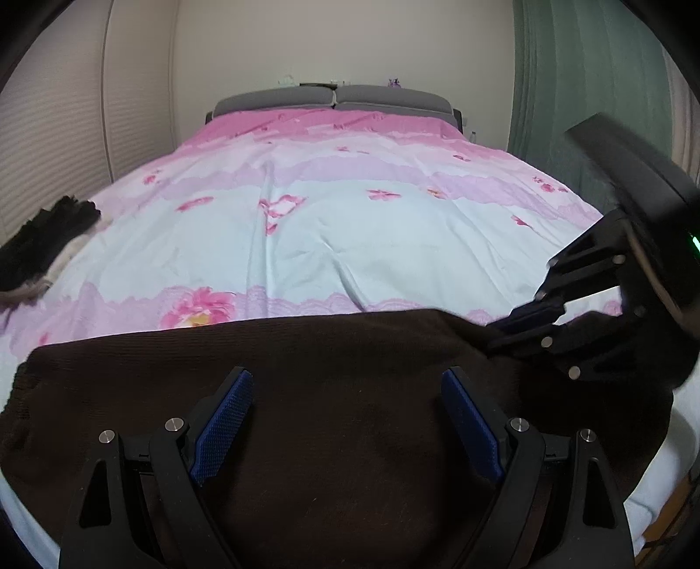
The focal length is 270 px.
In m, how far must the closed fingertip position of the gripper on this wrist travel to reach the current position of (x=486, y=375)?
0.090

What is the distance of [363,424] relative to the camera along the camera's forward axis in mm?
124

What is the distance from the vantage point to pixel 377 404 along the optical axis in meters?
0.133

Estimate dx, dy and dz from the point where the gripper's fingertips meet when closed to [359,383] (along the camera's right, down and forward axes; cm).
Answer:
(0.8, 1.3, 1.2)

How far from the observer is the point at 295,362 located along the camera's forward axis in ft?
0.484

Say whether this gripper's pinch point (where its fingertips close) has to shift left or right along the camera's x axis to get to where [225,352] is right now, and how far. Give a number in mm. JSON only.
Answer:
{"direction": "left", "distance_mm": 72}

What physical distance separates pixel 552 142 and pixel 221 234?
2133mm

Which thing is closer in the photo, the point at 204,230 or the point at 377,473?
the point at 377,473

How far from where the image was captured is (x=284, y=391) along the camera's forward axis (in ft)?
0.450

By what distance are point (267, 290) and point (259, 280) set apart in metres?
0.017

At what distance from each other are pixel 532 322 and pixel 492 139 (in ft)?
8.359

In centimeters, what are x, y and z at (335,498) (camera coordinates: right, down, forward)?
(-0.4, 8.7, 9.3)

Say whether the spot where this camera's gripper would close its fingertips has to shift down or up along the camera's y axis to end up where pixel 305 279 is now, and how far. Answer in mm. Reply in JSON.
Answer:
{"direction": "up", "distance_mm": 52}

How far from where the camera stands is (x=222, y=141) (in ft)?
3.326

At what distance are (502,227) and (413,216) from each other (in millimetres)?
151

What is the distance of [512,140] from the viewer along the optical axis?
174.1 centimetres

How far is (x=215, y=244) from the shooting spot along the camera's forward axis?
0.963ft

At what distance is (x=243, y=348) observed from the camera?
150 millimetres

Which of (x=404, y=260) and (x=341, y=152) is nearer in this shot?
(x=404, y=260)

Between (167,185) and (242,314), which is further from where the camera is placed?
(167,185)

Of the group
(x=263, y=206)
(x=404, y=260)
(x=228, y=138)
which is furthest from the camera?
(x=228, y=138)

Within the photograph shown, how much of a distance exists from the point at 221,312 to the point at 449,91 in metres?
2.429

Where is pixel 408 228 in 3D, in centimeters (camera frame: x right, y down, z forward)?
(7.5, -8.2, 30.7)

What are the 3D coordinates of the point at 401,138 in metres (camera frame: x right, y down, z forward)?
(0.227, -0.640, 0.934)

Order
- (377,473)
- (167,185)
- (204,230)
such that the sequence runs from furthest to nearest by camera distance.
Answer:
(167,185) → (204,230) → (377,473)

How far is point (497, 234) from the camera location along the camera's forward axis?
0.330m

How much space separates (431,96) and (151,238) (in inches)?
83.73
